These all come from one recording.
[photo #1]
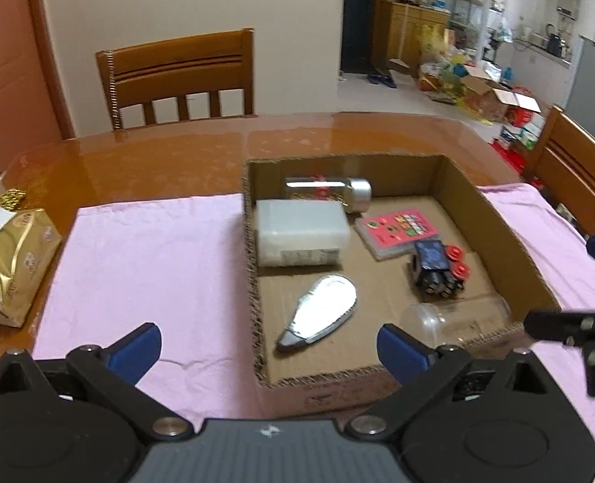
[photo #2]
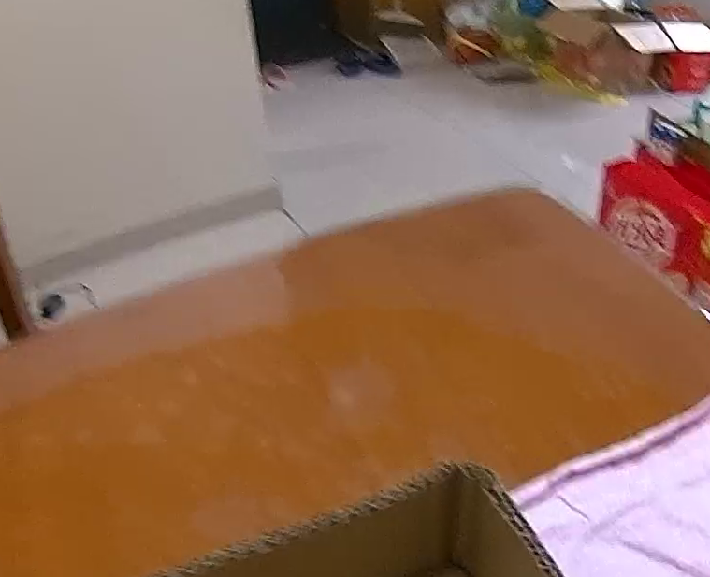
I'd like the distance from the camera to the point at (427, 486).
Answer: 244 mm
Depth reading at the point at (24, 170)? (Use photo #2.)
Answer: 1779 mm
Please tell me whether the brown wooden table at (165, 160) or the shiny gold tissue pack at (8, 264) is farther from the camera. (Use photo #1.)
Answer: the brown wooden table
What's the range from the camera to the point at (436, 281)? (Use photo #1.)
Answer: 283 mm
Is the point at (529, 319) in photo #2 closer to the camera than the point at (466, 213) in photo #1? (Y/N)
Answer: N
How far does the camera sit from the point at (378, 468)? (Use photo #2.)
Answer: 337 mm
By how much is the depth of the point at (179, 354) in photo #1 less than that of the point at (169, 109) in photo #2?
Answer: 1632 mm
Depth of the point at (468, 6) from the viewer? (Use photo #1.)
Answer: 2910 mm
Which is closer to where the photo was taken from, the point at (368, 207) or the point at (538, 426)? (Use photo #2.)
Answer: the point at (538, 426)
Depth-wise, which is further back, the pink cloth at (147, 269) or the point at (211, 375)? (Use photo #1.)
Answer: the pink cloth at (147, 269)
